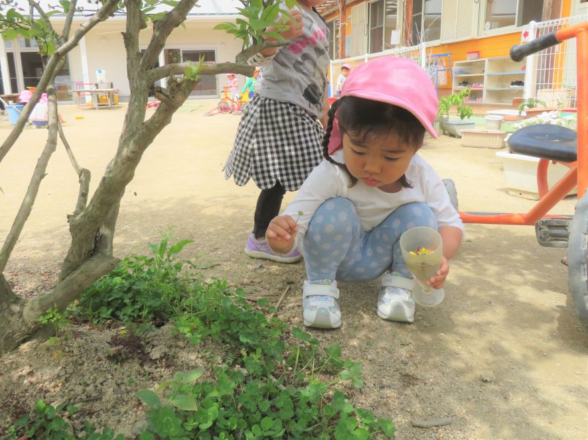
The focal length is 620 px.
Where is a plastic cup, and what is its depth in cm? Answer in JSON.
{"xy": [423, 262], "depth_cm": 111.9}
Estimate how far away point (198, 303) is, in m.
1.23
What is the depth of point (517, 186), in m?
2.25
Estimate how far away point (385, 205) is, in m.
1.36
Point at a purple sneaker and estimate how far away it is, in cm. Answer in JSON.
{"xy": [268, 252], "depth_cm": 167.4}
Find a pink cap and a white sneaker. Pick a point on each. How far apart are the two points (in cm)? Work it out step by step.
Pink cap: pixel (391, 90), depth: about 117.1 cm
White sneaker: pixel (396, 298), depth: about 133.2 cm
Offset across the image: about 42.3 cm
Depth offset = 133.2 - 117.1 = 16.1 cm
Total distance = sqrt(offset across the image^2 + depth offset^2) = sqrt(42.3^2 + 16.1^2) = 45.3 cm
